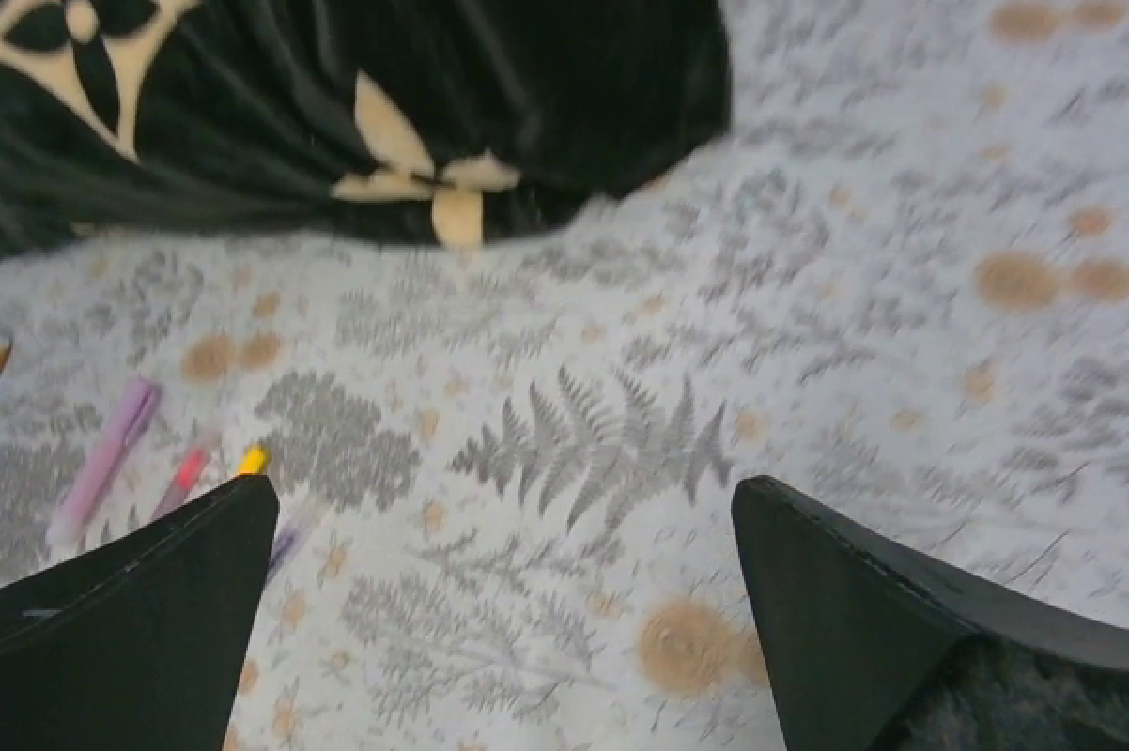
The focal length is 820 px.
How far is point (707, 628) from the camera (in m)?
0.39
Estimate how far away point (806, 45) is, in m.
0.55
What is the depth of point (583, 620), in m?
0.41
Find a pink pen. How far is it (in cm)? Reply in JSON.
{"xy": [132, 413], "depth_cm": 53.5}
